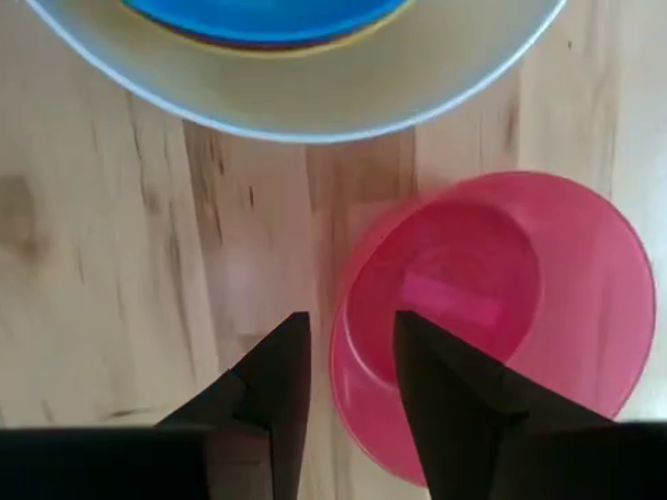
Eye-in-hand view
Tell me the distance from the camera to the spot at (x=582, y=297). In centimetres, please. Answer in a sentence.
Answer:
Measured from the camera, the spot at (x=582, y=297) is 18.9 cm away.
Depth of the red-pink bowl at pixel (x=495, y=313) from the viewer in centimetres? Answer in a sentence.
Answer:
From the look of it, the red-pink bowl at pixel (x=495, y=313) is 18.6 cm from the camera.
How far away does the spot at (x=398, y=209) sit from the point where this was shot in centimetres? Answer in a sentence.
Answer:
The distance from the camera to the spot at (x=398, y=209) is 18.4 cm.
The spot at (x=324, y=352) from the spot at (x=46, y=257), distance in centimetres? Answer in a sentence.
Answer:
A string stretched from the spot at (x=324, y=352) to the spot at (x=46, y=257) would measure 11.5 cm.
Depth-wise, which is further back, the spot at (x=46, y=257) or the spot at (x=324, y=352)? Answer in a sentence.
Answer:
Between the spot at (x=46, y=257) and the spot at (x=324, y=352), the more distant from the lens is the spot at (x=324, y=352).
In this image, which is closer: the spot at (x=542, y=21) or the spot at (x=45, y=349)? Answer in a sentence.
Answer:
Of the spot at (x=542, y=21) and the spot at (x=45, y=349), the shallower in depth is the spot at (x=542, y=21).
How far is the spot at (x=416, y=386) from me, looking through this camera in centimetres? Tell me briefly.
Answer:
The spot at (x=416, y=386) is at a depth of 8.9 cm.
